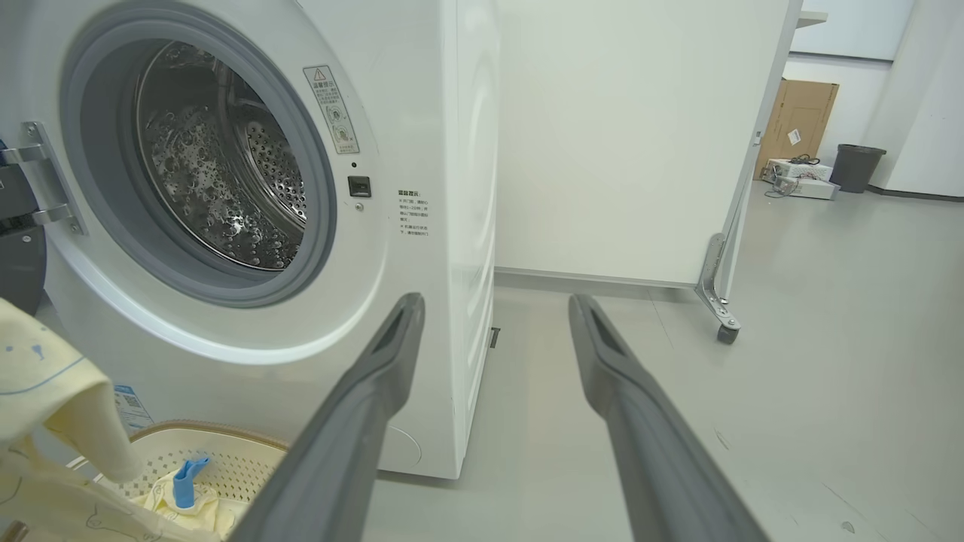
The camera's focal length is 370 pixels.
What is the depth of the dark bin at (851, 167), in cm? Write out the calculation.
Actual size ≈ 26.1 cm
Edge pixels: (835, 163), (873, 173)
Size in the image = √((873 − 835)² + (173 − 163)²) = 39 px
Depth = focal length × actual size / size in the image = 370 × 26.1 / 39 = 247.6 cm
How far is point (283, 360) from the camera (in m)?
0.401
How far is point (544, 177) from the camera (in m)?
0.799
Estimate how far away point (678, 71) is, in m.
0.681
